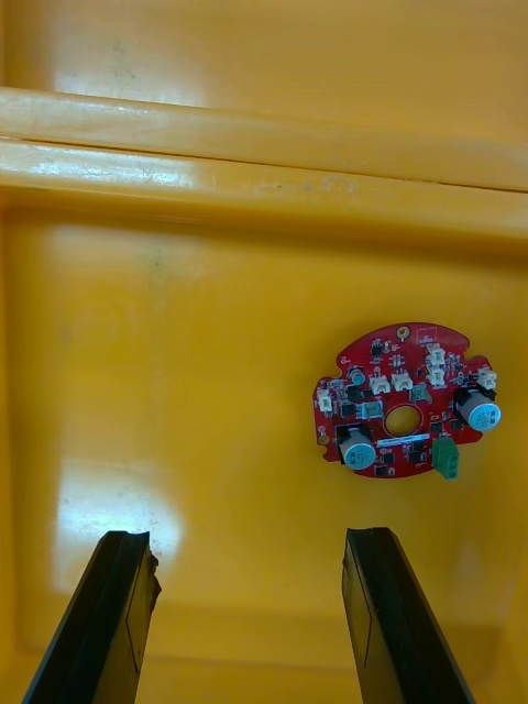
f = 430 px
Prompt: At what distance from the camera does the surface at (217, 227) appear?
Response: ~20.5 cm

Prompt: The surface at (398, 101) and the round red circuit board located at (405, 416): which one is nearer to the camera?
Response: the surface at (398, 101)

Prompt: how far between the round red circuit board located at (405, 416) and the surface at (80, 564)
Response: ~20.3 cm

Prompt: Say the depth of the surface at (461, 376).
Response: ~21.5 cm

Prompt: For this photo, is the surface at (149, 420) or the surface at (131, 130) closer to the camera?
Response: the surface at (131, 130)

